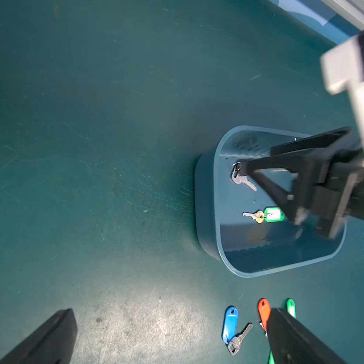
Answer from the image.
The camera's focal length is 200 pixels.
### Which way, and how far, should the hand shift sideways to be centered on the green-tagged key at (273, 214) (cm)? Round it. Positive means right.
+16

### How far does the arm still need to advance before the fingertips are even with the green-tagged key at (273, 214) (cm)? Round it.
22

